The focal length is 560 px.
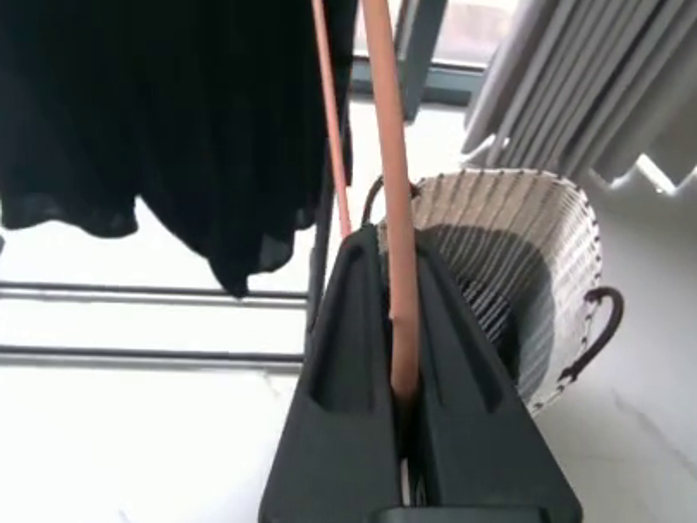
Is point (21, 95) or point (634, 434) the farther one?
point (634, 434)

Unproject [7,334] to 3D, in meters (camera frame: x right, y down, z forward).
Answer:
(-0.728, 0.156, 1.161)

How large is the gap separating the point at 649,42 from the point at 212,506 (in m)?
1.258

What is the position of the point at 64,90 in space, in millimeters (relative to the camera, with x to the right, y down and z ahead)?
(-239, -144, 458)

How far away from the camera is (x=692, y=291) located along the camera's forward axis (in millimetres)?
1408

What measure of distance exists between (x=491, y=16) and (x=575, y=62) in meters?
0.313

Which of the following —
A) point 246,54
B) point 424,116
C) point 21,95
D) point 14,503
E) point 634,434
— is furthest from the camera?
point 424,116

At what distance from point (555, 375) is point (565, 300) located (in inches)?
6.34

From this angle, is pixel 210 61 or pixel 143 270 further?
pixel 143 270

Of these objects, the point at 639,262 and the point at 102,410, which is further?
the point at 639,262

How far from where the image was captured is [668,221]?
4.967 feet

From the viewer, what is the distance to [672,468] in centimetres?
117.7

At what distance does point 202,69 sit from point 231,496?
0.829 m

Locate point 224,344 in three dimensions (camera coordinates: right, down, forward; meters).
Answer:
(-0.269, 0.181, 1.203)

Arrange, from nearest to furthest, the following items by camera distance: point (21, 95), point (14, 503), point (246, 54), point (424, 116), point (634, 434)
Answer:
point (21, 95), point (246, 54), point (14, 503), point (634, 434), point (424, 116)

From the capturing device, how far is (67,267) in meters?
1.239

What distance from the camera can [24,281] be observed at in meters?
1.212

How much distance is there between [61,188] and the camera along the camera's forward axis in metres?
0.513

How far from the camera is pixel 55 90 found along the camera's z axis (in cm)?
45.2

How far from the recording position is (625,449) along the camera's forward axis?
1.188m

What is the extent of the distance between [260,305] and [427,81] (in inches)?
31.32

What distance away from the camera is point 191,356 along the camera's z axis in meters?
1.176

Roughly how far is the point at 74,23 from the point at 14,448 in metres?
0.923
